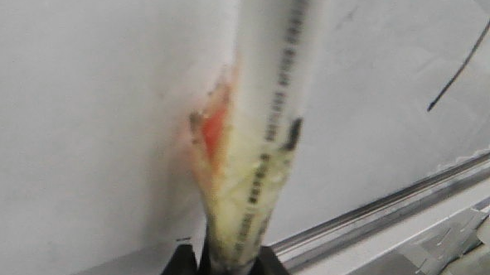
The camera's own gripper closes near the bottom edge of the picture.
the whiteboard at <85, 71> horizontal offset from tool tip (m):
0.026 to the left
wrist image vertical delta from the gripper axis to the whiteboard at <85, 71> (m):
0.060 up
